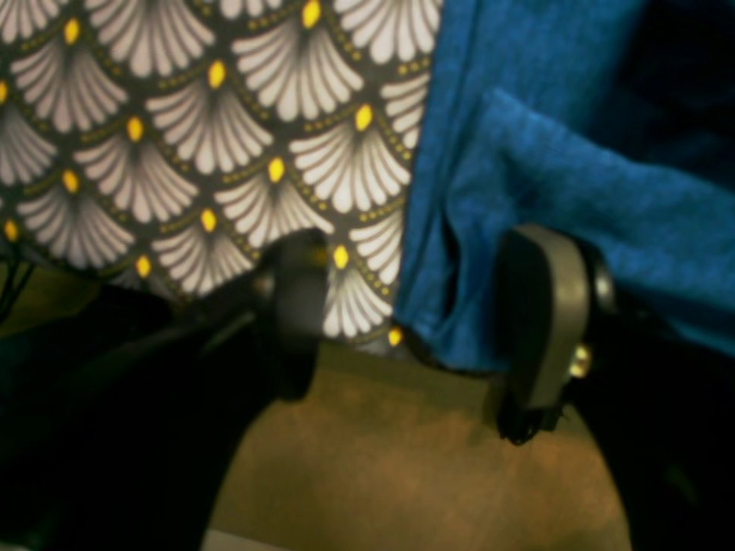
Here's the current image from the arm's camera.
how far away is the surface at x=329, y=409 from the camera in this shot 35.5 inches
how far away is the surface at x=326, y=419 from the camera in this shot 35.6 inches
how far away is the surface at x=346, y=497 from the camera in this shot 36.6 inches
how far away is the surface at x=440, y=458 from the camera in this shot 33.8 inches
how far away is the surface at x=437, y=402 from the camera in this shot 33.5 inches
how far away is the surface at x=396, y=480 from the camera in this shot 35.2 inches
